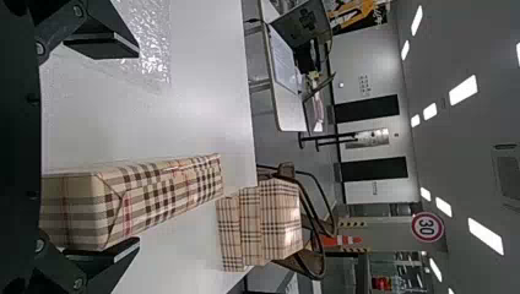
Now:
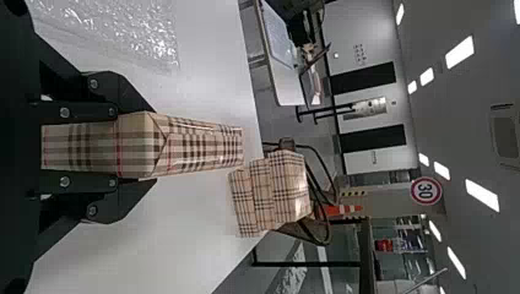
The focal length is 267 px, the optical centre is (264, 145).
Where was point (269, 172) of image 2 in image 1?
[259, 202]
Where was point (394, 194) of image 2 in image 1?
[394, 227]
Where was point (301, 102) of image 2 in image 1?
[303, 128]
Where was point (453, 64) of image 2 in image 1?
[456, 101]
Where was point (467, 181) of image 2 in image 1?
[470, 220]
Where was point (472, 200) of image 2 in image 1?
[475, 240]
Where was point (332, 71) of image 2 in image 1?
[337, 100]
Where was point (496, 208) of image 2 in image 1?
[500, 251]
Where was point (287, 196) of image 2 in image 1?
[276, 230]
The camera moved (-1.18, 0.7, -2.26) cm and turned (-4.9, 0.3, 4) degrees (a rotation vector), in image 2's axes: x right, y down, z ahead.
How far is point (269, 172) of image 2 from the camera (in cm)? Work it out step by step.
In image 1: (259, 202)
Lens distortion: small
Without the rotation = (259, 202) rotated by (4.9, -0.3, -4) degrees = (261, 179)
Parallax in x = 261 − 269 = -8 px, too small to triangulate
Estimated depth ≈ 38.7 cm
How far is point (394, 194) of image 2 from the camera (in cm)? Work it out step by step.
In image 1: (394, 227)
Lens distortion: small
Without the rotation = (394, 227) rotated by (4.9, -0.3, -4) degrees = (394, 194)
Parallax in x = 394 − 394 = 0 px, too small to triangulate
Estimated depth ≈ 699.0 cm
